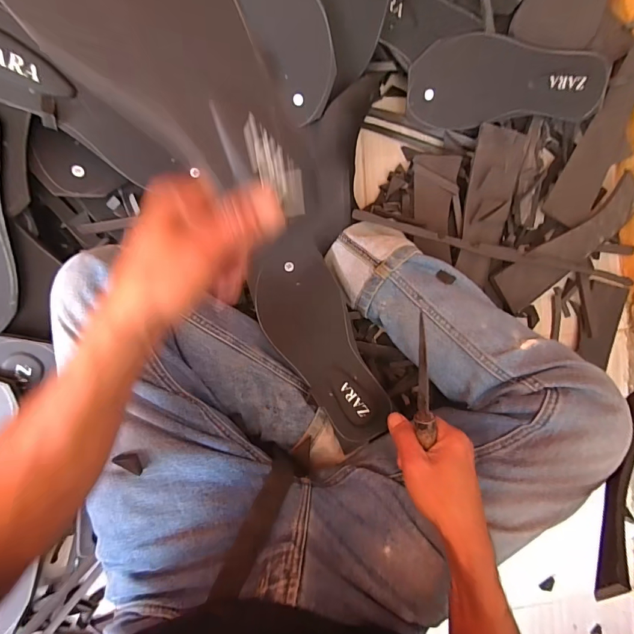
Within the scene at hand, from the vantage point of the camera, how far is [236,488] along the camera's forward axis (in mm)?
374

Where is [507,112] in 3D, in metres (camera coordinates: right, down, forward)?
(0.248, -0.266, 0.489)

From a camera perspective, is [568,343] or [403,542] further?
[568,343]

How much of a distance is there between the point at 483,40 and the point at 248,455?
549 millimetres

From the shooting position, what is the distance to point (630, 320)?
1.837ft

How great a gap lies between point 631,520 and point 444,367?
1.347ft

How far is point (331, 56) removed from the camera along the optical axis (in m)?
0.411

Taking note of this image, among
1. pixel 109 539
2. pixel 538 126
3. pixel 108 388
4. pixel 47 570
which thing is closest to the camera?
pixel 108 388

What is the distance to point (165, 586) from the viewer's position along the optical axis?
35.2 centimetres

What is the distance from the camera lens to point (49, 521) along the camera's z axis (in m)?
0.247

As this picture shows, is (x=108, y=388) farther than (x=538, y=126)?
No

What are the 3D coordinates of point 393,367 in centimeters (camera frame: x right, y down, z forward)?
(10.2, 6.7, 50.2)

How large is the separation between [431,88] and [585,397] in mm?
396

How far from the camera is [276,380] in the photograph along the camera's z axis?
1.421 feet

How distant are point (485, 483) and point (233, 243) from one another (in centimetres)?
34.1

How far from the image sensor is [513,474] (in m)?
0.369

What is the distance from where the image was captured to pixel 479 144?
0.487 m

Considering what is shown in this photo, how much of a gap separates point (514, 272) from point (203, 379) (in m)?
0.412

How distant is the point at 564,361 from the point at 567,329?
199mm

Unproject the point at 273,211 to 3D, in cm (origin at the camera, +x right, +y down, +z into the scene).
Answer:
(-2.7, -6.5, 23.2)

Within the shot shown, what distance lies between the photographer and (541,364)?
390mm

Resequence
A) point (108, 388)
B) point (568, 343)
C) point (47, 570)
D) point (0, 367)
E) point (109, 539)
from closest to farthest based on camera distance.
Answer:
point (108, 388) → point (109, 539) → point (0, 367) → point (47, 570) → point (568, 343)

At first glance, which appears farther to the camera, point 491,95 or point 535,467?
point 491,95
